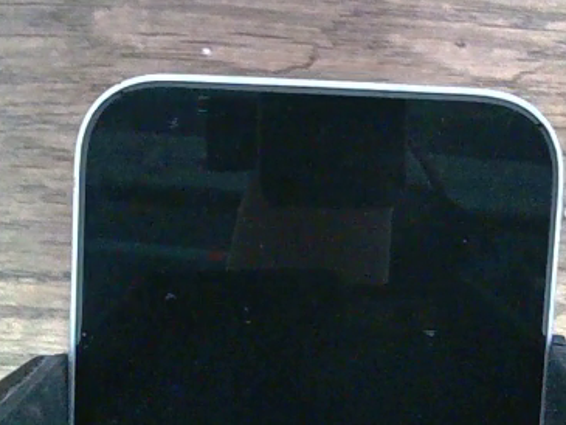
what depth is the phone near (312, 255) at Looks like 9.0 cm.
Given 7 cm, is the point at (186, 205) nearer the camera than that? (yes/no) no
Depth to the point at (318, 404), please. It's about 9.2 cm away.
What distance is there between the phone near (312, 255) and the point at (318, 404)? I'd say 2.2 cm.
